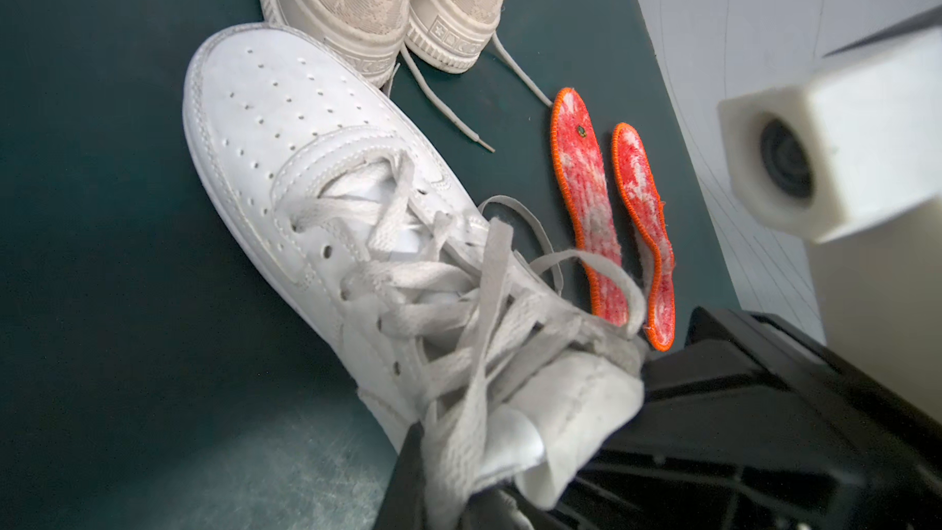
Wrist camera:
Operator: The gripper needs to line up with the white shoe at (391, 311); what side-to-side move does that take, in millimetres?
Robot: Left 16 mm.
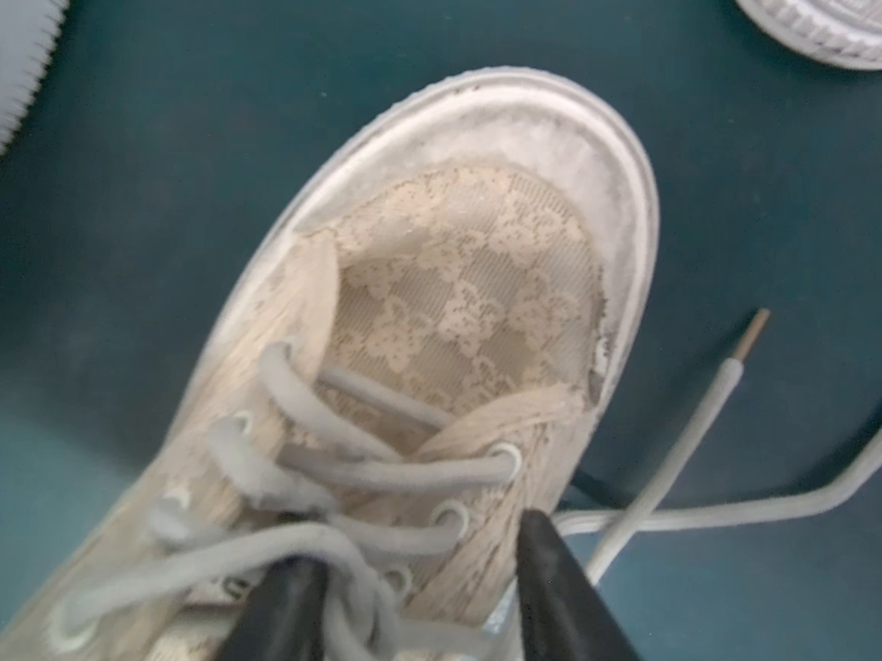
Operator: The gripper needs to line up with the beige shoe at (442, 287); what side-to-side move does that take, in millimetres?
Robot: Right 10 mm.
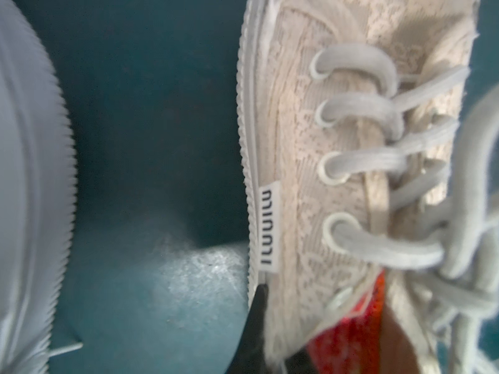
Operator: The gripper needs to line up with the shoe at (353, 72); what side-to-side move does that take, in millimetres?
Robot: Right 32 mm.
